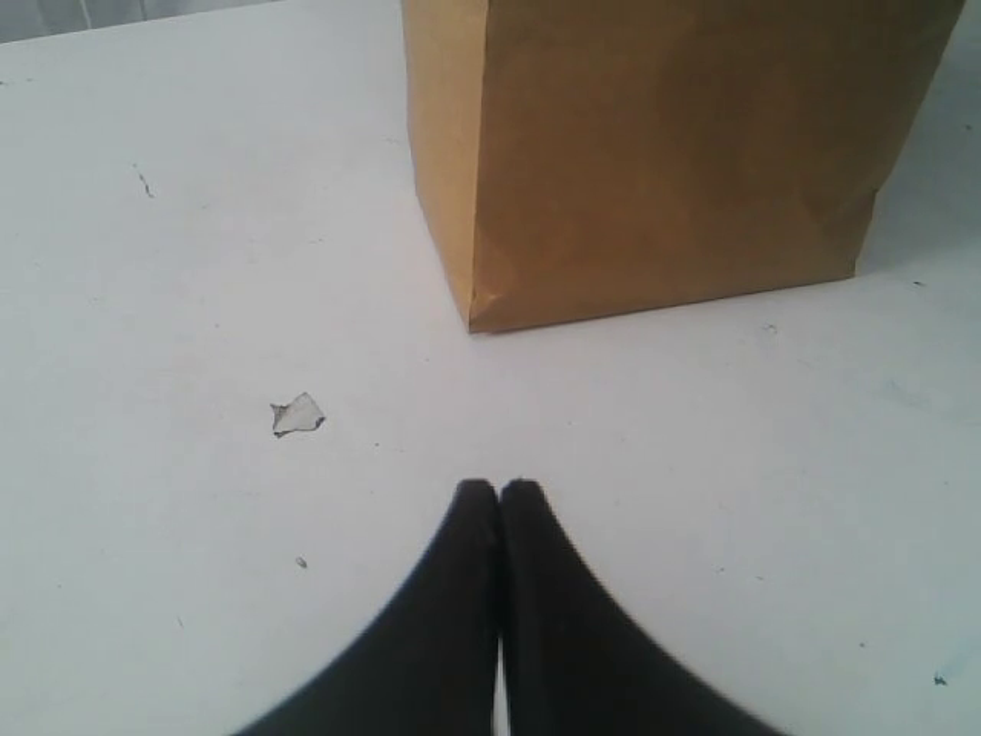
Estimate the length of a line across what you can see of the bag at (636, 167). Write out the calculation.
Real size ≈ 22.3 cm
Edge pixels: (416, 167), (892, 167)
Size in the image = 892 − 416 = 476 px
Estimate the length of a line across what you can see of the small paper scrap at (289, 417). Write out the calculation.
Real size ≈ 1.9 cm
Edge pixels: (273, 423), (319, 408)
Size in the image = √((319 − 273)² + (423 − 408)²) = 48 px
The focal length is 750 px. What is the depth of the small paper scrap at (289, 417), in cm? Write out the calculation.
Depth = focal length × real size / size in the image = 750 × 1.9 / 48 = 29.7 cm
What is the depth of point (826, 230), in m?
0.355
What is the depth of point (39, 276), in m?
0.368
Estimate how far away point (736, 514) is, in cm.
27.4
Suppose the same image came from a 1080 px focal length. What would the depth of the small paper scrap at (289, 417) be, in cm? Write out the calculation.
Depth = focal length × real size / size in the image = 1080 × 1.9 / 48 = 42.8 cm
